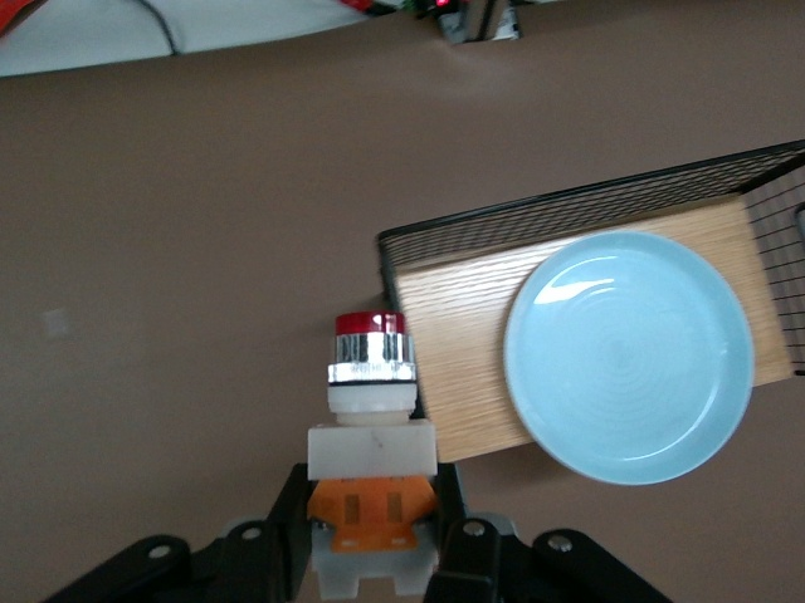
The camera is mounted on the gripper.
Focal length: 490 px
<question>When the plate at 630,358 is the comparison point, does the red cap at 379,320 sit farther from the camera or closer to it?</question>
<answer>closer</answer>
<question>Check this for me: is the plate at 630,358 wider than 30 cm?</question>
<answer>no</answer>
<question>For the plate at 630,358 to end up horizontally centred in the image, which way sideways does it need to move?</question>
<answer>left</answer>
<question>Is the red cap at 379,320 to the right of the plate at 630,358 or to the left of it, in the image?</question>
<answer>left</answer>
